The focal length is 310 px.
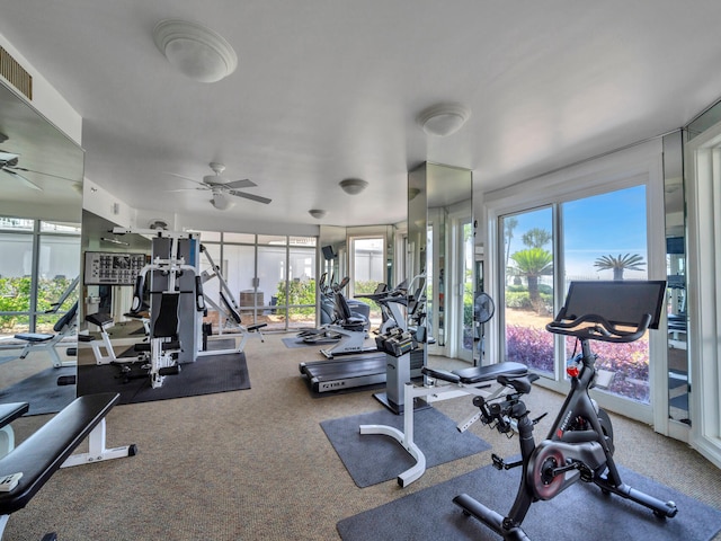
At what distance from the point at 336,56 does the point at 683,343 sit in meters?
3.45

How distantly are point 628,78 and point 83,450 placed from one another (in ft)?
15.3

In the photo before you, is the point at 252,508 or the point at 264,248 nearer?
the point at 252,508

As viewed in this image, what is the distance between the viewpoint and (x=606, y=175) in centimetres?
315

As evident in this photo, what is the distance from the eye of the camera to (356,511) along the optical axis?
5.71 ft

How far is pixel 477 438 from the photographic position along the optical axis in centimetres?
252

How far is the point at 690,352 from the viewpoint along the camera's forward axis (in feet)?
8.13

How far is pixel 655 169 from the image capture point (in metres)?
2.77

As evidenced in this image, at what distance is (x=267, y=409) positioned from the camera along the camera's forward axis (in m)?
3.07

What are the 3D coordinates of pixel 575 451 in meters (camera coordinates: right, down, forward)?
(1.16, 0.98, 1.65)

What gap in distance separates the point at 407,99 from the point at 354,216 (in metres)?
4.52

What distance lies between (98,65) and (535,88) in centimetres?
281

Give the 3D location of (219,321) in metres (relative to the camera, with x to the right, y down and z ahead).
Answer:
(-3.27, 1.19, 7.05)

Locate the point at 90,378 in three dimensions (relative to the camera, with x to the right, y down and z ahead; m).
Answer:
(-3.49, 1.39, 3.94)

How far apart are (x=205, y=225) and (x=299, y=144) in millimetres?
4812

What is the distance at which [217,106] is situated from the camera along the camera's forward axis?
7.74 ft

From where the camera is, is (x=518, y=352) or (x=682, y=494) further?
(x=518, y=352)

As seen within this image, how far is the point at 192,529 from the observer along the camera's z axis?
1.61m

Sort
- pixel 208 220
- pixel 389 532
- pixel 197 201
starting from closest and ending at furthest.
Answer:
1. pixel 389 532
2. pixel 197 201
3. pixel 208 220

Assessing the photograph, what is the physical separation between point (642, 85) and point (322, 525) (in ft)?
10.9

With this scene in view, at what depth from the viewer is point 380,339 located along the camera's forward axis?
3.12 meters

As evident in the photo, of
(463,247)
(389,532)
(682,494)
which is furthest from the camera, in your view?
(463,247)

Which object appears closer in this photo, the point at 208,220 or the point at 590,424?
the point at 590,424
